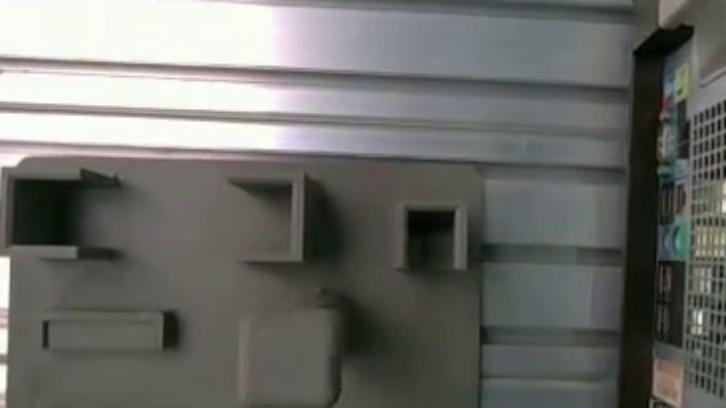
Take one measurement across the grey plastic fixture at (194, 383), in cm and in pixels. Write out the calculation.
Physical size ≈ 21.8 cm
Opposite edges: (8, 383), (478, 383)
Size in pixels = 478 - 8 = 470 px
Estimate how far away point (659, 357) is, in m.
0.36
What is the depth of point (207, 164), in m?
0.37
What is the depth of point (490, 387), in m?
0.38
